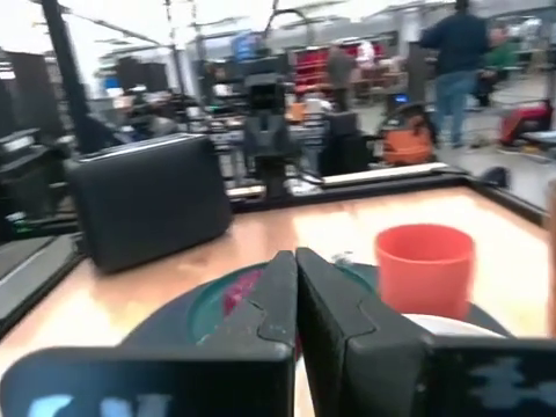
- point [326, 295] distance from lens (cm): 7.6
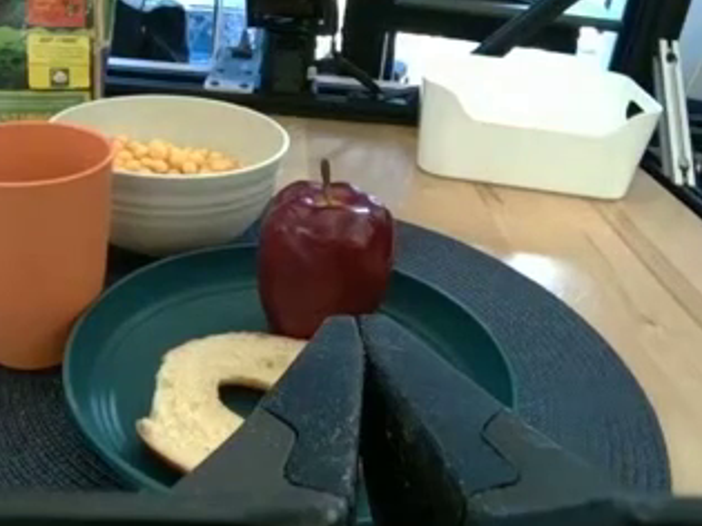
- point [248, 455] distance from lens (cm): 6.5
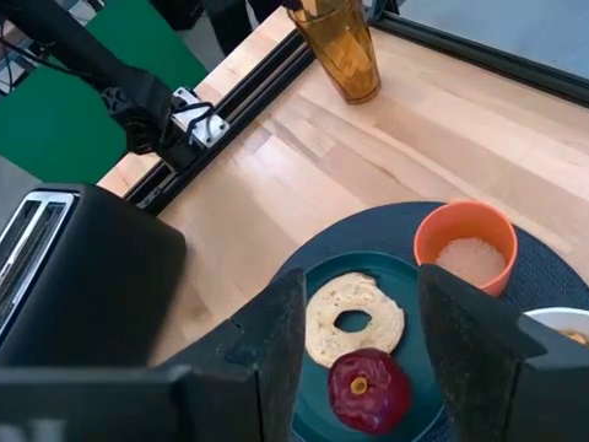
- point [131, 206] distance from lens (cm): 51.0
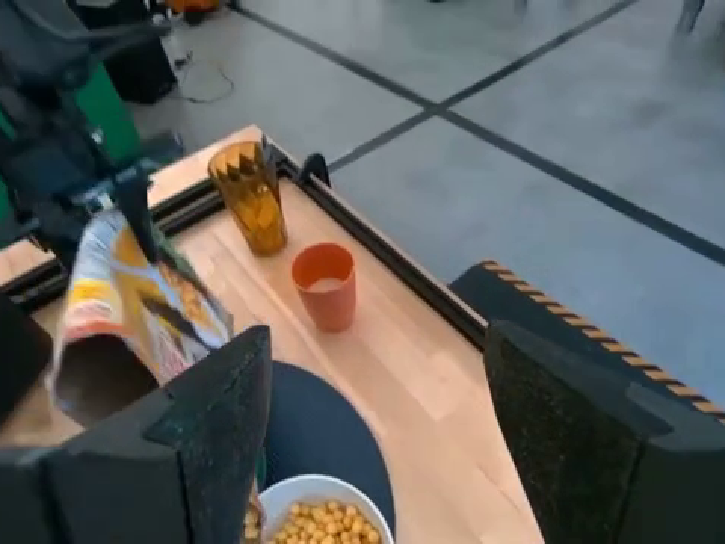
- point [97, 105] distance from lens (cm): 182.6
